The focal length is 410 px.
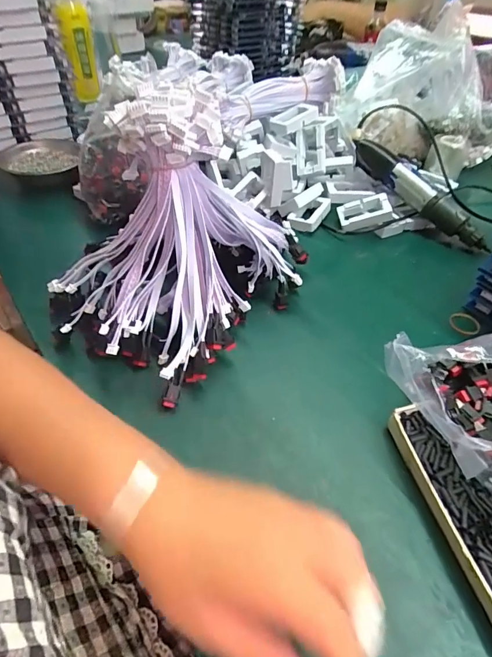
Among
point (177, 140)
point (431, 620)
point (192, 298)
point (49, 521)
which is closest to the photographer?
point (431, 620)

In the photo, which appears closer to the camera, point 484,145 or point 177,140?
point 177,140

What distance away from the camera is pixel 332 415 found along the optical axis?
0.367 metres

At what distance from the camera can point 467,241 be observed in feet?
1.745

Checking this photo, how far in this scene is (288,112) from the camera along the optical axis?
605 millimetres

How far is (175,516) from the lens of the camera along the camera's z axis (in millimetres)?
201

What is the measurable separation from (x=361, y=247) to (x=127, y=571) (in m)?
0.443

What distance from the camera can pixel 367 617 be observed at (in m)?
0.190

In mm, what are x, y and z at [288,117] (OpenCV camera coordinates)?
(63, -317, 605)

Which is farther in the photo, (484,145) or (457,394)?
(484,145)

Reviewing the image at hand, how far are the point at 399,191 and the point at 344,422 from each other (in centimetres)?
35.4

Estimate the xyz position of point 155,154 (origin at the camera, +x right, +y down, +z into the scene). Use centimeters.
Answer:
(-7.7, -14.7, 34.0)

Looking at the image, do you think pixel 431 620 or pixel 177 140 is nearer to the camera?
pixel 431 620

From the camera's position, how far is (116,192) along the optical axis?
0.514 meters

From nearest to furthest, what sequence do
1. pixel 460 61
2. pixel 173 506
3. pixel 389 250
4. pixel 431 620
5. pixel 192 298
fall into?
pixel 173 506 < pixel 431 620 < pixel 192 298 < pixel 389 250 < pixel 460 61

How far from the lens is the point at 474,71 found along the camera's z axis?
24.11 inches

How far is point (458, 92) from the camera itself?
0.627 meters

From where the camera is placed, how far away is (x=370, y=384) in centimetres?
39.1

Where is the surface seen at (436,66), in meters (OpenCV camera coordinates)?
(0.290, -0.399, 0.614)

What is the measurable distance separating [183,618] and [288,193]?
0.505 meters

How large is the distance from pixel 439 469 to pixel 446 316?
0.648 feet

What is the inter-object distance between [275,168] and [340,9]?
3.439 feet

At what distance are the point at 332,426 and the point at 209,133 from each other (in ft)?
0.889
